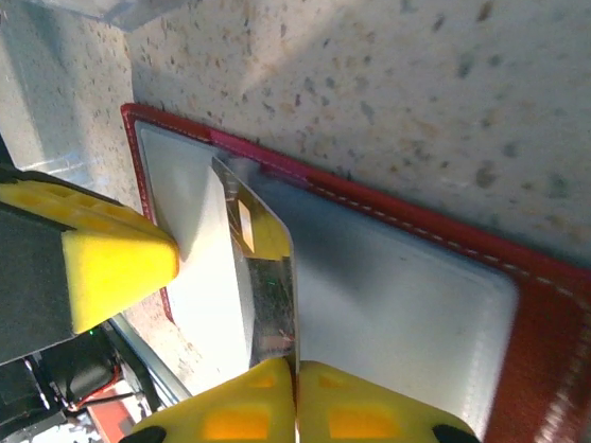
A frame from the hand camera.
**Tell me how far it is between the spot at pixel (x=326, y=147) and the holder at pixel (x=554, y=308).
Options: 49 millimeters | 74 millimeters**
49 millimeters

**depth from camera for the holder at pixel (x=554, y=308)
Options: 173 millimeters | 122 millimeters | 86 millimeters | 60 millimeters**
60 millimeters

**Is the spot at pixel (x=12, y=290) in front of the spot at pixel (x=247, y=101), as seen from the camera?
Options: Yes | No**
No

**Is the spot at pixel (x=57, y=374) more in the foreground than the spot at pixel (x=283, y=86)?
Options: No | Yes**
No

